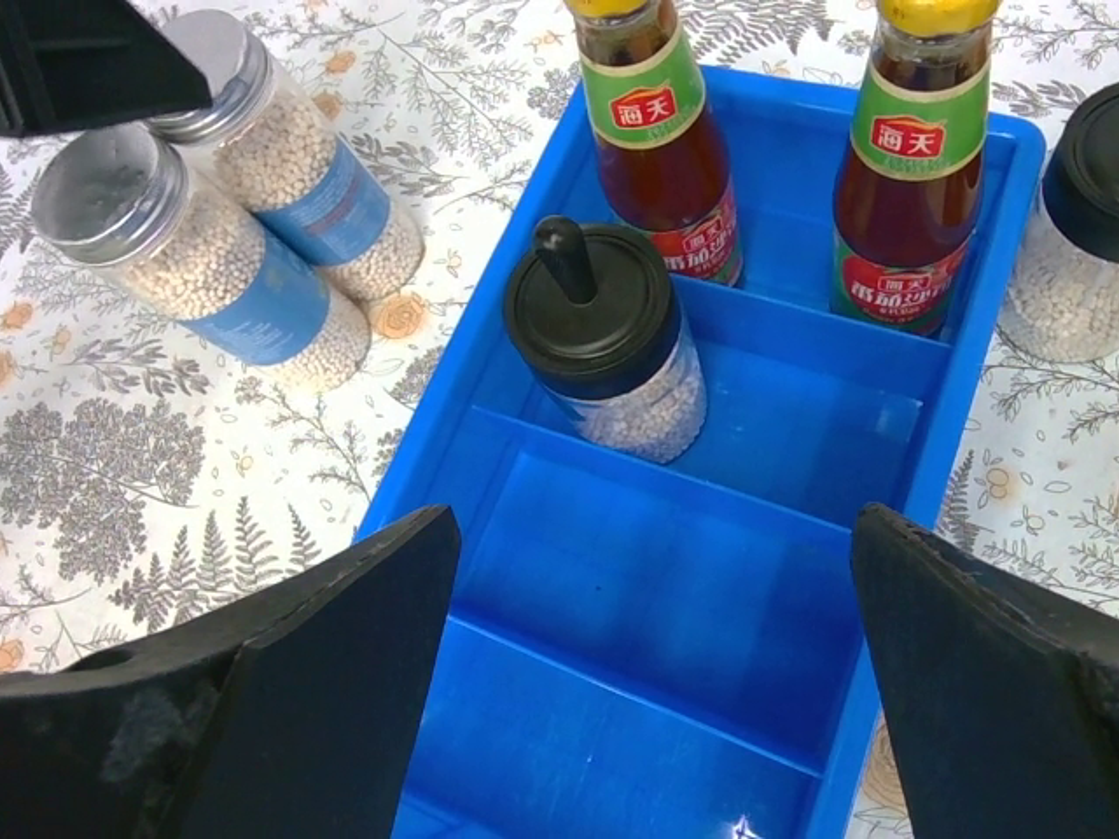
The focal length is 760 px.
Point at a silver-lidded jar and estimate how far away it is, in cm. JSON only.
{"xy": [135, 217], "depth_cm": 28.1}
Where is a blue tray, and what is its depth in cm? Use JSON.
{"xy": [654, 703], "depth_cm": 27.1}
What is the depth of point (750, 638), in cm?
32.5
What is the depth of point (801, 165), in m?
0.352
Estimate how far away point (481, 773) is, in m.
0.328
